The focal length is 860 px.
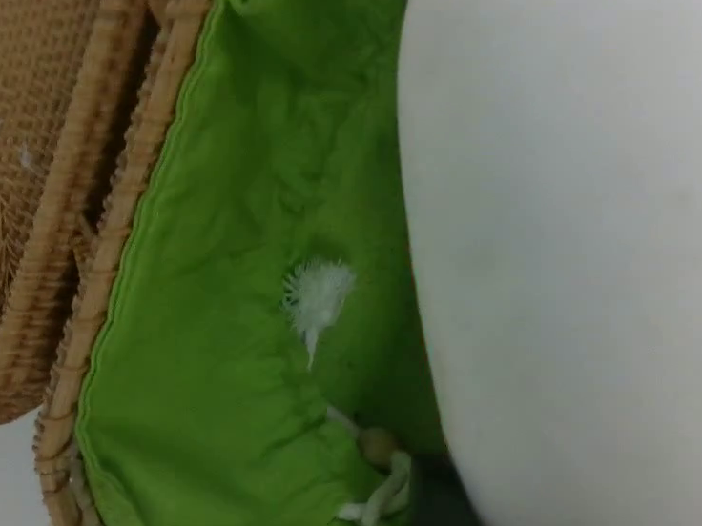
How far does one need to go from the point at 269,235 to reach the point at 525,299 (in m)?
0.193

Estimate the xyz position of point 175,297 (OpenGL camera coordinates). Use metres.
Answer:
(-0.052, -0.010, -0.254)

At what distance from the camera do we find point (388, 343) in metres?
0.299

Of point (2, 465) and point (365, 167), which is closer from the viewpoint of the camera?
point (365, 167)

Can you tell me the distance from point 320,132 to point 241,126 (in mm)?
35

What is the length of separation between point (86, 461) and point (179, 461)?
31 millimetres

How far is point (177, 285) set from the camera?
0.252 m

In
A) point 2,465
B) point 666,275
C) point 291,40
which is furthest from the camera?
point 2,465

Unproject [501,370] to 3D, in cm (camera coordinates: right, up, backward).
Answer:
(1.7, -1.2, -9.5)

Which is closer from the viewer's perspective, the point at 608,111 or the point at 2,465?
the point at 608,111

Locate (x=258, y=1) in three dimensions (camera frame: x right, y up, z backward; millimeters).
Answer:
(-23, 65, -216)

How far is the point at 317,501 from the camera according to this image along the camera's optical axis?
27.4 centimetres

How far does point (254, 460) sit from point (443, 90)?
192 mm

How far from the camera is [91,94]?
0.255 metres

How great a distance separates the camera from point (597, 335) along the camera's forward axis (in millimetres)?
88

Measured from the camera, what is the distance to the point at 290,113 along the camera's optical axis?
0.261 metres

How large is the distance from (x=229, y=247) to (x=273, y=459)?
7.0cm

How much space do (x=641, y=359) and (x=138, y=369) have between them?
0.185 metres

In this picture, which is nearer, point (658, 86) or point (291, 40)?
point (658, 86)

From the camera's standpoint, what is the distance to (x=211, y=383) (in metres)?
0.268

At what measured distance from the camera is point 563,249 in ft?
0.296

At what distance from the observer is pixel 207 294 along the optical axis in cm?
26.8

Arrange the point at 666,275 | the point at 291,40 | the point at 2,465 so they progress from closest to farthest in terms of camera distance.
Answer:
the point at 666,275, the point at 291,40, the point at 2,465
